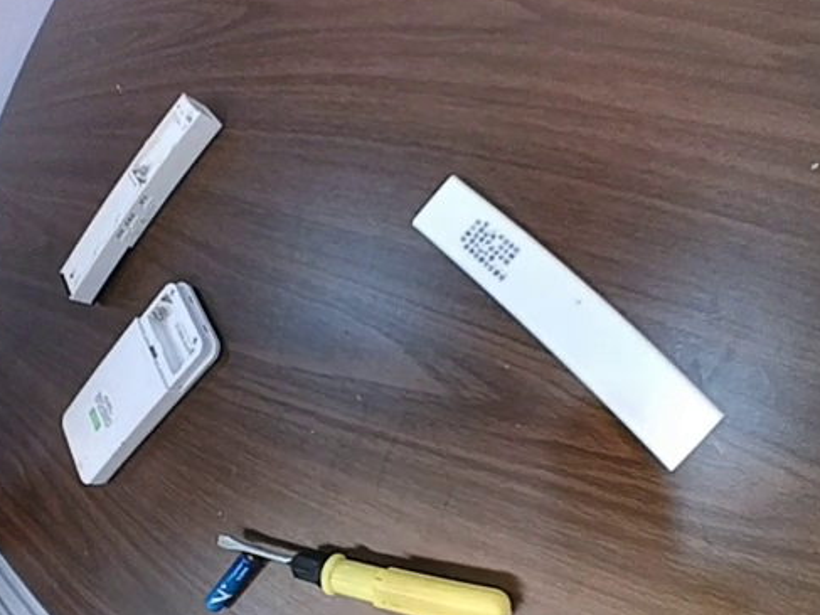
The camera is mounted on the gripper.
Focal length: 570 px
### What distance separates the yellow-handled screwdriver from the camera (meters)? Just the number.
0.208

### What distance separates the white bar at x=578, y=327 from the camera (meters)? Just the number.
0.212

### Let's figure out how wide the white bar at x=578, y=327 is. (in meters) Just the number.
0.029

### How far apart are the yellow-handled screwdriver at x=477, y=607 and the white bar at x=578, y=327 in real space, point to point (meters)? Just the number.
0.115

